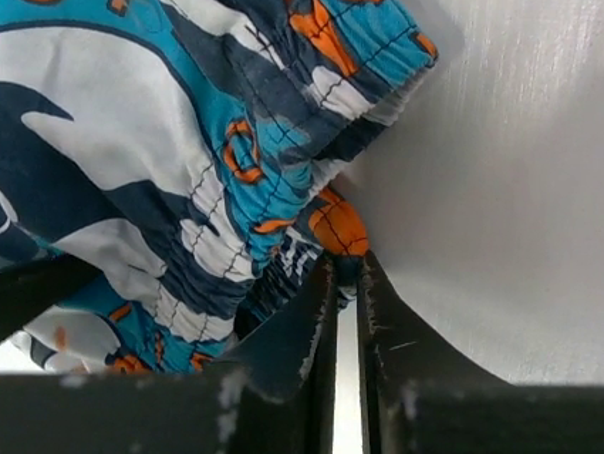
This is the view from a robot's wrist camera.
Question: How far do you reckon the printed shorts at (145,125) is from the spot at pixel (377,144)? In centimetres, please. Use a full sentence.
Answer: Measured point to point, the printed shorts at (145,125) and the spot at pixel (377,144) are 6.3 centimetres apart.

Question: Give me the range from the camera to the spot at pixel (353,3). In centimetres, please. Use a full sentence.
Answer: The distance between the lens and the spot at pixel (353,3) is 11.8 centimetres.

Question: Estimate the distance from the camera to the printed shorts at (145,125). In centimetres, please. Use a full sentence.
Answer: Measured from the camera, the printed shorts at (145,125) are 15.1 centimetres away.

